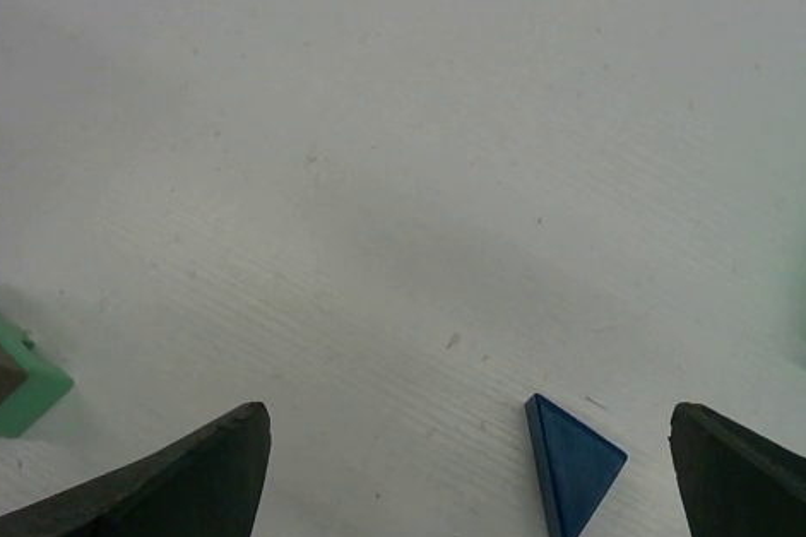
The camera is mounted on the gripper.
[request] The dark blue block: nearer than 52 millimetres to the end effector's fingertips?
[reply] Nope
